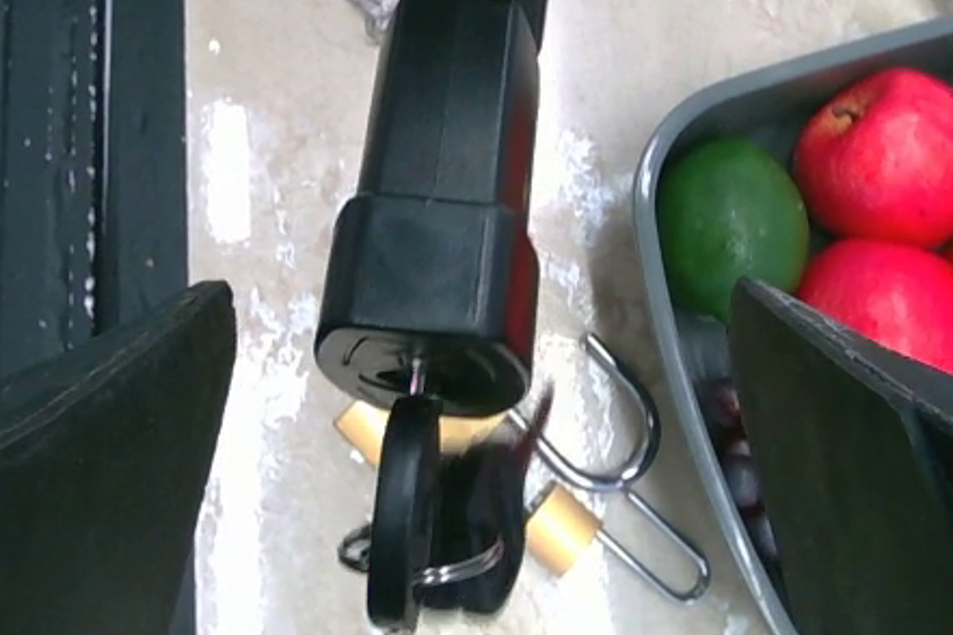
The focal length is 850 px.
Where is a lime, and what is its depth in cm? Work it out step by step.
Position in the image: (733, 214)
Edges: (664, 257), (799, 192)
Size in the image = √((799 − 664)² + (257 − 192)²) = 150 px
Physical size ≈ 6.3 cm
Distance from the camera = focal length × physical size ÷ size in the image = 850 × 6.3 ÷ 150 = 35.7 cm
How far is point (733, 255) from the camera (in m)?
0.335
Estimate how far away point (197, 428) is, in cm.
12.9
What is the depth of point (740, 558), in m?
0.308
